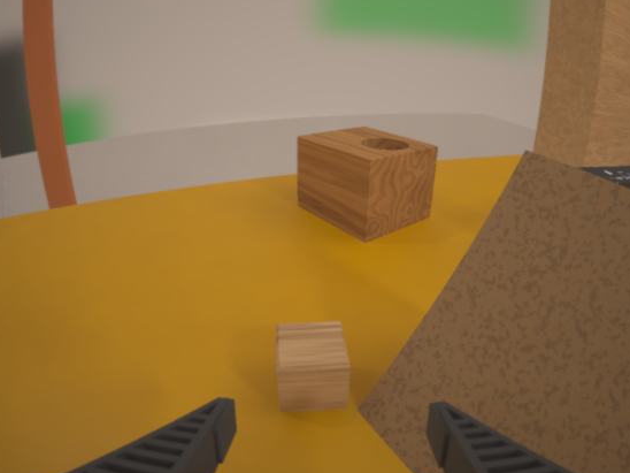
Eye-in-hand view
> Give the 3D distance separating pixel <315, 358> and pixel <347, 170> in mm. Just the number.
188
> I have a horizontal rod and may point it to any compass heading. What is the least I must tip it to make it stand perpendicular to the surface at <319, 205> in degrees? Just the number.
0
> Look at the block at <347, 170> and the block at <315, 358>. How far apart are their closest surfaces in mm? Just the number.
140
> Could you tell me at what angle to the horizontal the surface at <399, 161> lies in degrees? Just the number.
89
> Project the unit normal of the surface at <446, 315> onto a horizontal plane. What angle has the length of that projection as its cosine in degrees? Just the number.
37
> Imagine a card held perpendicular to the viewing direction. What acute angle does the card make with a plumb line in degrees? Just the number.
27
